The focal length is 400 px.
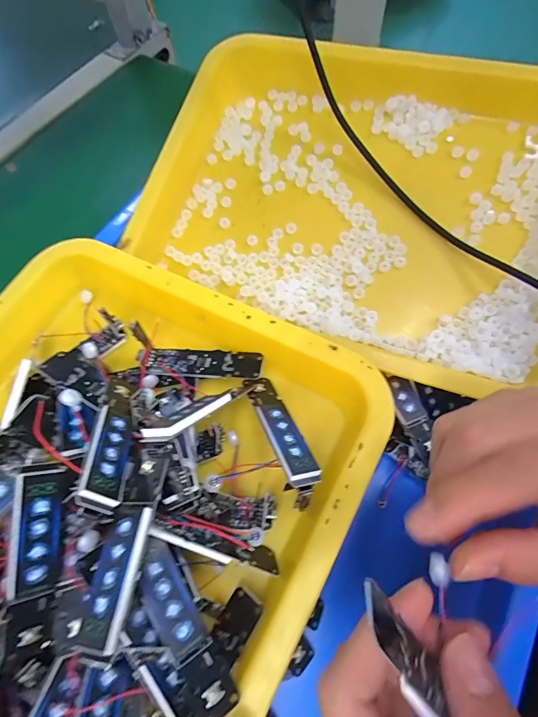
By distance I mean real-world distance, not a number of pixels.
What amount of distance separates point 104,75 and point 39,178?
0.185 metres

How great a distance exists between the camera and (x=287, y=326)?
9.16 inches

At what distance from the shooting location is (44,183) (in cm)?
50.7

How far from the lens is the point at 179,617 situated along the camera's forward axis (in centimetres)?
16.9

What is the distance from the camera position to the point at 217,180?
34.3 centimetres

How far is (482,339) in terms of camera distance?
0.903 feet

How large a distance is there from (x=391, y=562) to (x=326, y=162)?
31.1 centimetres

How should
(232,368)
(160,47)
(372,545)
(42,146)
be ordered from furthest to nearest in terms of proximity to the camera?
(160,47) → (42,146) → (372,545) → (232,368)

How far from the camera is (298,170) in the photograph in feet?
1.095

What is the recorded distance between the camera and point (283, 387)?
0.822 ft

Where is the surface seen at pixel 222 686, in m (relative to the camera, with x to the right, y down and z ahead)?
(-0.019, 0.136, 0.164)

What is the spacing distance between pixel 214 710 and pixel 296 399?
0.495ft

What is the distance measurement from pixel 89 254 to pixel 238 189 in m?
0.140

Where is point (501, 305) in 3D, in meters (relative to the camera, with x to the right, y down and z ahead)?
(0.167, -0.038, 0.285)

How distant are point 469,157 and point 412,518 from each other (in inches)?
11.84

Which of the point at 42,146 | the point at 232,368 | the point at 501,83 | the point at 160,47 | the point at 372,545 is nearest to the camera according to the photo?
the point at 232,368

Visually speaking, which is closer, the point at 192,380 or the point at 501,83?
the point at 192,380

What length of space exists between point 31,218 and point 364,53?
0.440 meters

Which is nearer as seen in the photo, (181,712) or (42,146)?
(181,712)

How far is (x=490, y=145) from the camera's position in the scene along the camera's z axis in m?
0.324

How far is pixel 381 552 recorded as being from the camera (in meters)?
0.276

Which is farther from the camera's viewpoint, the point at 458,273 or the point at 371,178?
the point at 371,178

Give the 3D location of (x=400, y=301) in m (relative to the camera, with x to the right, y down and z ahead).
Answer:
(0.099, -0.043, 0.297)
